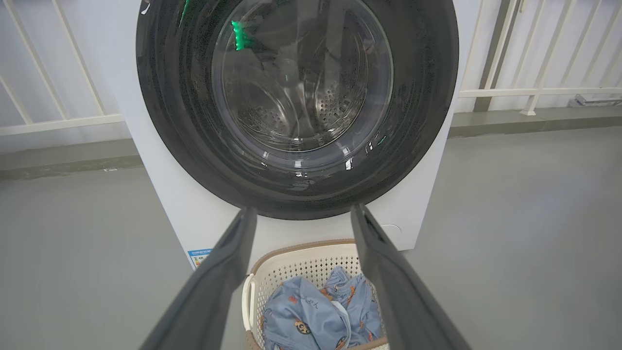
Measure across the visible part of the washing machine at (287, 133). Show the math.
Physical size ~ 57.2 cm
Opposite edges: (131, 133), (447, 133)
Size in pixels = 447 - 131 = 316 px
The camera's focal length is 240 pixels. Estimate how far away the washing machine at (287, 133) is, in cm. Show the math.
Distance from the camera = focal length * physical size / size in pixels = 240 * 57.2 / 316 = 43.4 cm
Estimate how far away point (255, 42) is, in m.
0.372
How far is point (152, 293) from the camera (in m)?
0.581
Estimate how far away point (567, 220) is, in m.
0.737
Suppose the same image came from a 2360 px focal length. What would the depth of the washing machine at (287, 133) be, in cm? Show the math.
Distance from the camera = focal length * physical size / size in pixels = 2360 * 57.2 / 316 = 427.2 cm
